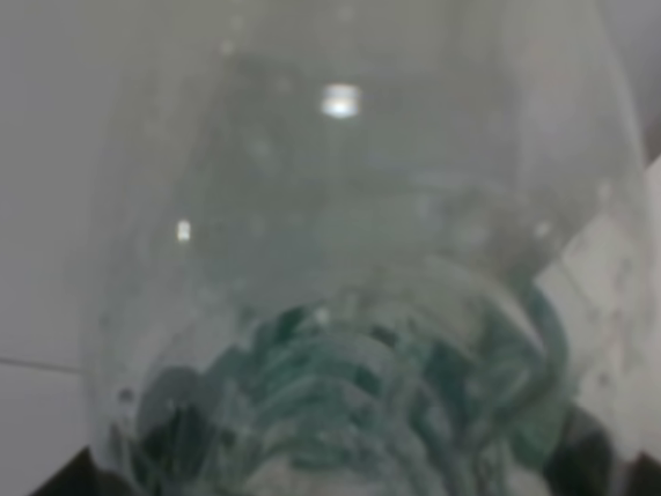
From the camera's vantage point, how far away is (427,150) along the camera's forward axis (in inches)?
10.24

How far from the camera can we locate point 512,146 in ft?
0.856

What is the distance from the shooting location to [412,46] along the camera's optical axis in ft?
0.818

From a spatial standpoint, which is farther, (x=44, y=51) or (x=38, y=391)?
(x=38, y=391)

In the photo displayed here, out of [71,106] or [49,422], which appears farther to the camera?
[49,422]

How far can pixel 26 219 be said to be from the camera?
23.7 centimetres

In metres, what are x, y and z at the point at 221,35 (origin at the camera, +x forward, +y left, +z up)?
(0.234, 0.036, 0.071)

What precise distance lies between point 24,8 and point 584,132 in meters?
0.188

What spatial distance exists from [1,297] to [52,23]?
0.106m

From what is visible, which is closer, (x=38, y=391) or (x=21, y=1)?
(x=21, y=1)

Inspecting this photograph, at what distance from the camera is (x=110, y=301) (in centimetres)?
26.6

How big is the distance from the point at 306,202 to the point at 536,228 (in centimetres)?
8.5

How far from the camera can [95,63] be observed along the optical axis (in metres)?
0.212

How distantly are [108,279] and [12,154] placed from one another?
2.38 inches

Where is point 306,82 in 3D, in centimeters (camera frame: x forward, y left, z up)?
(25.2, 0.9, 5.9)

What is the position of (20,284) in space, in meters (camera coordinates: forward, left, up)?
(0.253, 0.111, -0.013)

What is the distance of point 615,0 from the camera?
0.239m

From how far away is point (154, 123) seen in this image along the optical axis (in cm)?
23.5

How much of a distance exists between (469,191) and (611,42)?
0.069 meters

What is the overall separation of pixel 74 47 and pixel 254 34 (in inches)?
2.41

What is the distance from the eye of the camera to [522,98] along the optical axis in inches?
10.11
